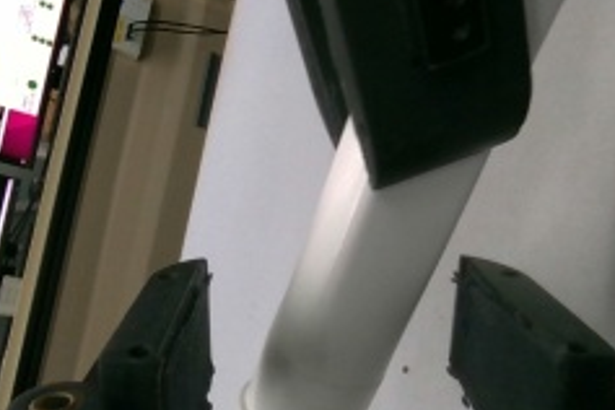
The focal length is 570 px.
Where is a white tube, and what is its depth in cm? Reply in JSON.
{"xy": [380, 237], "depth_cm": 9.3}
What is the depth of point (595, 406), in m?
0.067
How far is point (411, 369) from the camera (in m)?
0.171
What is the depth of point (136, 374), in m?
0.070
